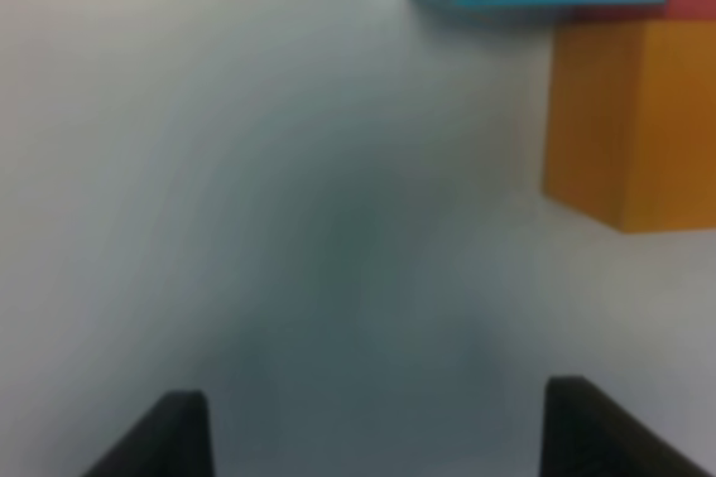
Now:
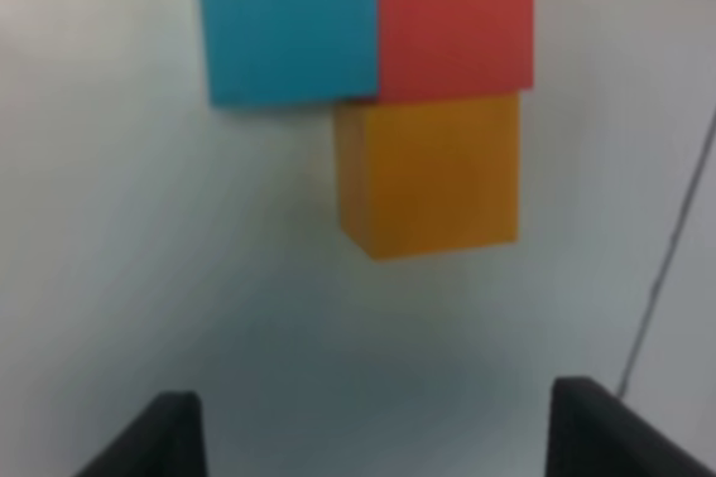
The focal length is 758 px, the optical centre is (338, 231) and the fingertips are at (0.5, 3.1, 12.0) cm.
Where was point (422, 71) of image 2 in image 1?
out of view
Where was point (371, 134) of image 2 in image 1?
[650, 53]
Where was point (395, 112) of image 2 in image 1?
[684, 29]
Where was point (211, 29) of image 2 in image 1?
out of view
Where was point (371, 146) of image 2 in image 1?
[647, 70]
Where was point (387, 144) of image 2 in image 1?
[667, 69]
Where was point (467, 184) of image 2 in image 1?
out of view
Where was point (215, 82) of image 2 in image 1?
out of view
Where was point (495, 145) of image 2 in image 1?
out of view
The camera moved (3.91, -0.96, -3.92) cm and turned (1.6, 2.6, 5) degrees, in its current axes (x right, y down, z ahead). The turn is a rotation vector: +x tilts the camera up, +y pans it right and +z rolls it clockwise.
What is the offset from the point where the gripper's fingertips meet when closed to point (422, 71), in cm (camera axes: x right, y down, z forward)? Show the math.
In image 1: out of view, so can't triangulate
Depth: about 18.0 cm
Right of the camera = (x - centre x) * depth / focal length = (422 - 338) * 18.0 / 758 = 2.0 cm
Down from the camera = (y - centre y) * depth / focal length = (71 - 231) * 18.0 / 758 = -3.8 cm
Offset = (right, down, depth) - fingertips = (2.0, -3.8, 18.0) - (0.5, 3.1, 12.0) = (1.5, -6.9, 6.0) cm
Between the fingers? no
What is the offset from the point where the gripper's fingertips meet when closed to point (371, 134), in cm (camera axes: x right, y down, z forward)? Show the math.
In image 1: (650, 53)
Lens distortion: small
Without the rotation = (650, 53) rotated by (-1.6, -2.6, -5) degrees = (593, 54)
Parallax in x = 593 - 371 = 222 px
Pixels from centre = 593 - 338 = 255 px
Depth = (focal length * move right - pixels from centre * move ahead) / parallax = (758 * 3.91 - 255 * (-3.92)) / 222 = (2963.78 - (-999.6)) / 222 = 3963.38 / 222 = 17.9 cm
Right of the camera = (x - centre x) * depth / focal length = (371 - 338) * 17.9 / 758 = 0.8 cm
Down from the camera = (y - centre y) * depth / focal length = (134 - 231) * 17.9 / 758 = -2.3 cm
Offset = (right, down, depth) - fingertips = (0.8, -2.3, 17.9) - (0.5, 3.1, 12.0) = (0.3, -5.4, 5.9) cm
Between the fingers? no
